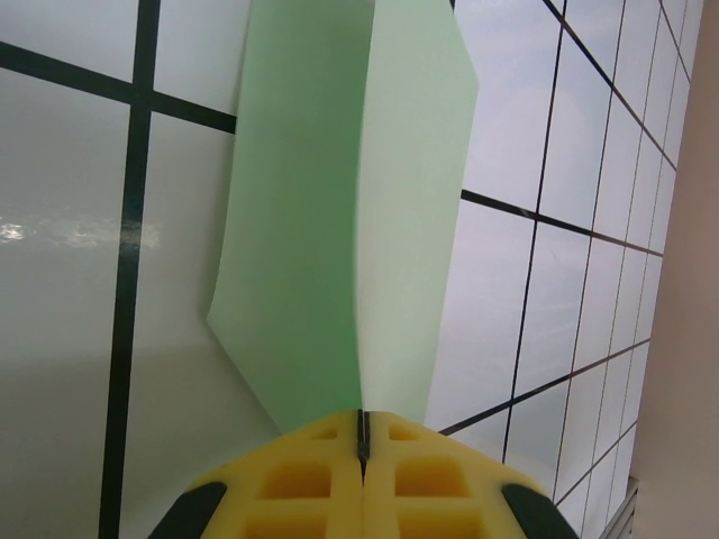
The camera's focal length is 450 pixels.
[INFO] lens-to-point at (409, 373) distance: 165 mm
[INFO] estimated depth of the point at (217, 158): 99 mm
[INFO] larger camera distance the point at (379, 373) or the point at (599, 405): The point at (599, 405)
